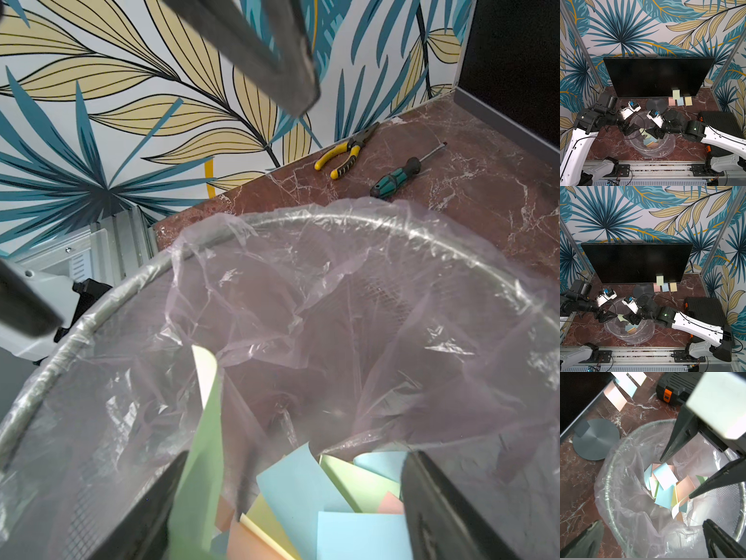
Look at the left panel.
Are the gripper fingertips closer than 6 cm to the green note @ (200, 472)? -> Yes
